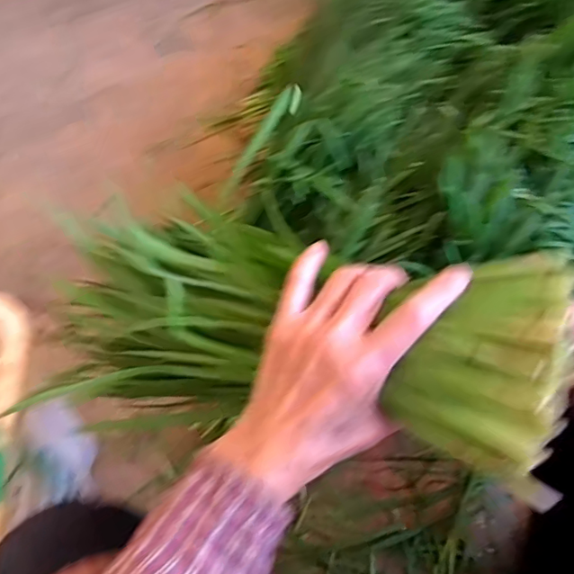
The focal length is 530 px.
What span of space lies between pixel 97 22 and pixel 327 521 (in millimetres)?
1437

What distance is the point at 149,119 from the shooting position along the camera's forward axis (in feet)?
3.701

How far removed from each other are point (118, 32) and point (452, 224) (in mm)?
1251

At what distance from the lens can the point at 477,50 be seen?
81.2 cm

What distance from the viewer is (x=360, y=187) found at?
73.7 cm

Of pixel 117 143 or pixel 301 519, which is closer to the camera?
pixel 301 519

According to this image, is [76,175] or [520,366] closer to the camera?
[520,366]

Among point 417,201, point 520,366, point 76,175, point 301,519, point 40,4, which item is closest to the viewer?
point 520,366

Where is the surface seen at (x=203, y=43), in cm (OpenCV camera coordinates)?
(-23.5, -68.9, 149.2)

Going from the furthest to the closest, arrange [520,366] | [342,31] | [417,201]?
[342,31] → [417,201] → [520,366]

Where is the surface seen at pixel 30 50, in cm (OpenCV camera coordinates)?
(-68.9, -63.5, 143.2)

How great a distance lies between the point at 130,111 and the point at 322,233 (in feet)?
2.705

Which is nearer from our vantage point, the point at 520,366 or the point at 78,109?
the point at 520,366

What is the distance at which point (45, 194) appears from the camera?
4.028 feet

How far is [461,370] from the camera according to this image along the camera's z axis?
0.274 meters

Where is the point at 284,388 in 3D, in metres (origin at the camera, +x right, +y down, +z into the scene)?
(-0.001, 0.056, 0.297)

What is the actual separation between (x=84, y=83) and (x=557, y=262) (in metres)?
1.378

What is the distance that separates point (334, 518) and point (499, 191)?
1.702 ft

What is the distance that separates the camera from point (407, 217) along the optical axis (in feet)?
2.279

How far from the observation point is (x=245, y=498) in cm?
27.6

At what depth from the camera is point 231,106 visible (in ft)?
4.046

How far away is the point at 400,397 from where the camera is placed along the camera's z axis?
0.960 ft

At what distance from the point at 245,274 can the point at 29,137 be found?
1.137m
